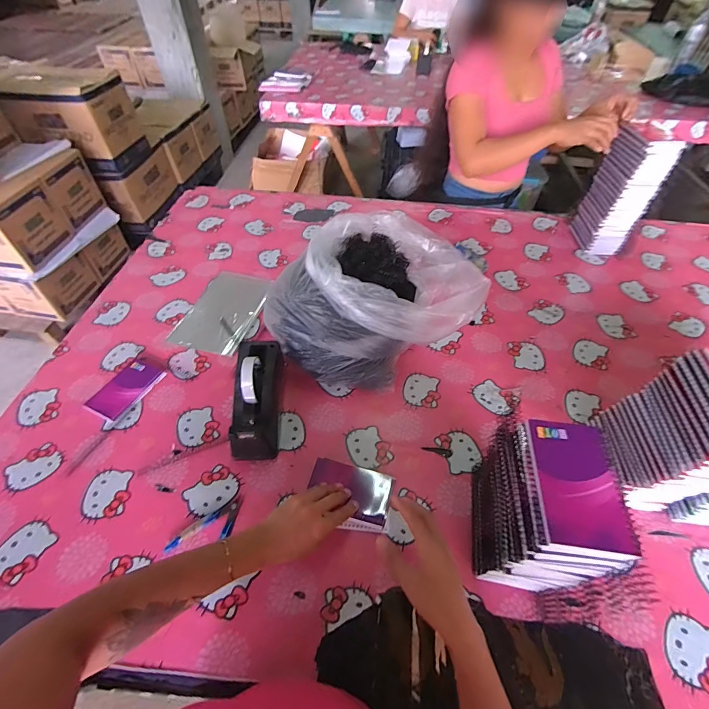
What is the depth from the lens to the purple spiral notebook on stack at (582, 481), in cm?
36.9
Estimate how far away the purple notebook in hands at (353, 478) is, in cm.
61.1
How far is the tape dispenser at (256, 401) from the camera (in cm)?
65.1
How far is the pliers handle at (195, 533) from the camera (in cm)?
55.9
